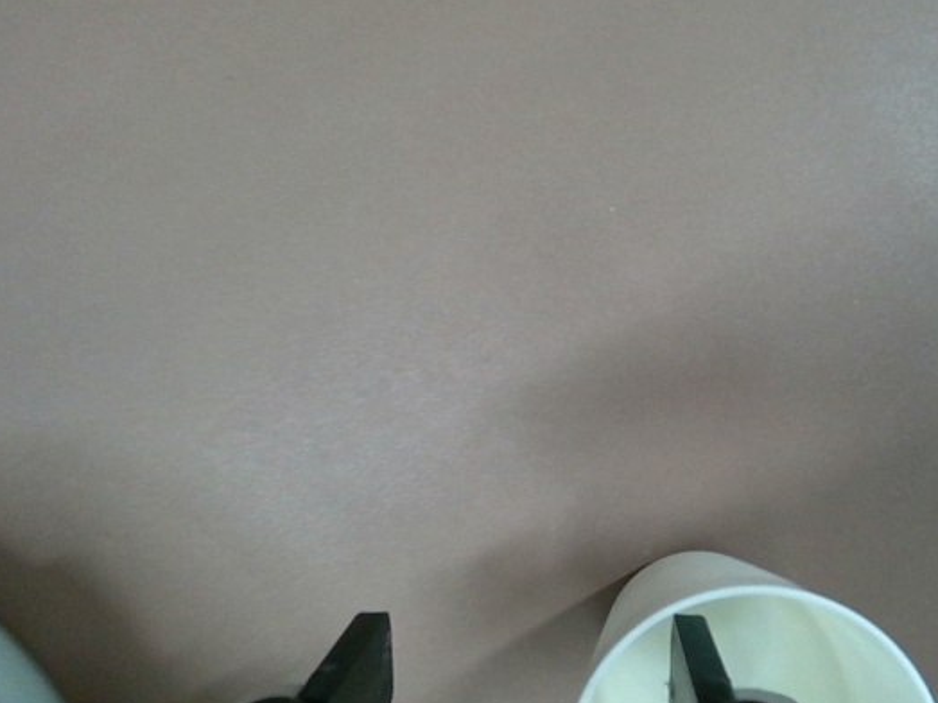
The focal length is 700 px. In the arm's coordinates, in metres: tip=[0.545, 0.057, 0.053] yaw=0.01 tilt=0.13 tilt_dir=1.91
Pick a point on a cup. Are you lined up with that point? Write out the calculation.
Cup: pixel (788, 641)
Where the gripper would land: (548, 606)
Error right in the picture ≈ 0.074 m
Error up in the picture ≈ -0.009 m
Picture right, in the arm's axes = (cos(yaw), sin(yaw)) = (cos(0.01), sin(0.01)) = (1.000, 0.010)
Picture up, in the arm's axes = (-sin(yaw), cos(yaw)) = (-0.010, 1.000)
Move = error right * picture right + error up * picture up = 0.074 * (1.000, 0.010) + (-0.009) * (-0.010, 1.000) = (0.074, -0.008) m
New position = tip + move = (0.545, 0.057) + (0.074, -0.008) = (0.619, 0.049) m
Length of the move = sqrt(0.074^2 + (-0.008)^2) = 0.074 m
Lined up (within 0.02 m)? 0.074 >= 0.02, so no
